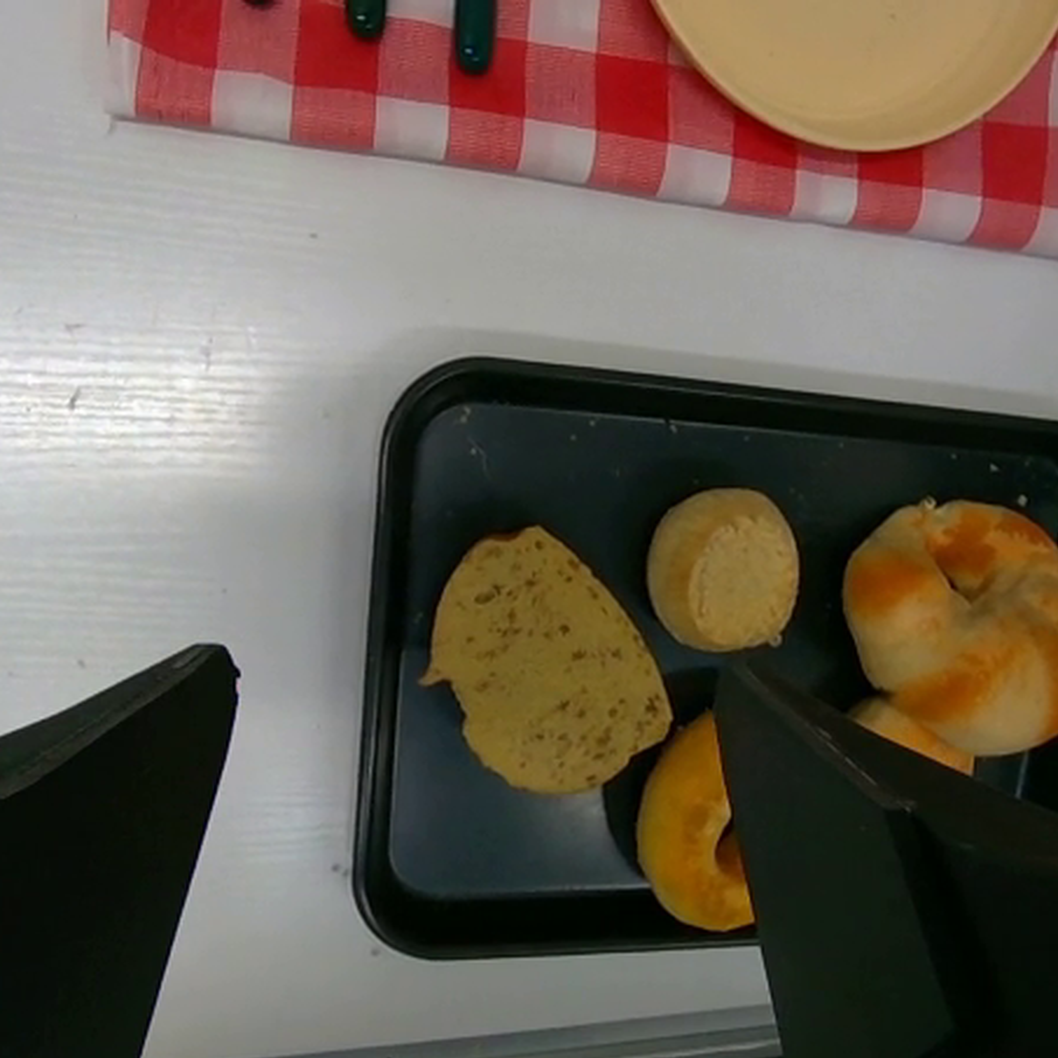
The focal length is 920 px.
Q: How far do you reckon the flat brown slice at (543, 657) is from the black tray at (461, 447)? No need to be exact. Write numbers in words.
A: Eighty-nine millimetres.
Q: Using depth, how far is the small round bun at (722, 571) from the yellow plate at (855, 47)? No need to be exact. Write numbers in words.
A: Two hundred eighteen millimetres.
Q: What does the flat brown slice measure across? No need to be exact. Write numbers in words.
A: Seventy-six millimetres.
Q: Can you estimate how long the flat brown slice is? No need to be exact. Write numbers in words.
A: One hundred nine millimetres.
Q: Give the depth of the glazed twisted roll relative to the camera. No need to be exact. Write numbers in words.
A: Three hundred sixty-eight millimetres.
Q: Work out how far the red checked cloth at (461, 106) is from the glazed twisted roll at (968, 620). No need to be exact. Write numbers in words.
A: Two hundred seventy-nine millimetres.
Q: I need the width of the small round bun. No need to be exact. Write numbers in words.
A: Sixty millimetres.
